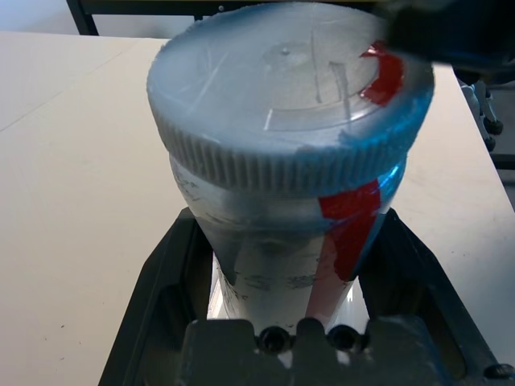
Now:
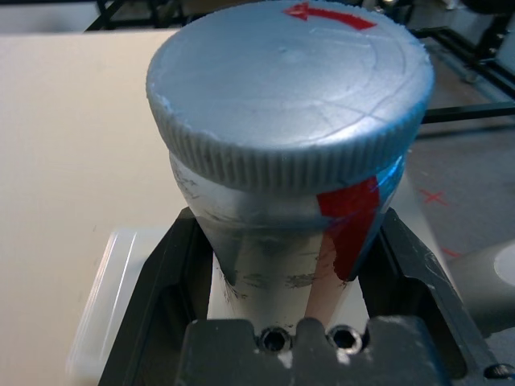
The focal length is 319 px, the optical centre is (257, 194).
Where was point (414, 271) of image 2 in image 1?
on the gripper
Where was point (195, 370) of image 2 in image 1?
on the gripper
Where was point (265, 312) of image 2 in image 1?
on the gripper
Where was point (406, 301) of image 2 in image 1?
on the gripper
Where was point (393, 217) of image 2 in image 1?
on the gripper
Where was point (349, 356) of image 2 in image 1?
on the gripper
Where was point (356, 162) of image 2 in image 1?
on the gripper
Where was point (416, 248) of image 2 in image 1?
on the gripper
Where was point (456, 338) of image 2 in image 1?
on the gripper
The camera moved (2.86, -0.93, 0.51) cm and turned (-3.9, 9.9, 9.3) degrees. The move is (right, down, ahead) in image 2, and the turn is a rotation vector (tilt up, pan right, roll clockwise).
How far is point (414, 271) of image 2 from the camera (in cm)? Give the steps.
Same point in image 1: it moves with the camera, so can't triangulate
Depth ≈ 8.0 cm
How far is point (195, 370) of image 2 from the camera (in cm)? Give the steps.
Same point in image 1: it moves with the camera, so can't triangulate
Depth ≈ 5.5 cm
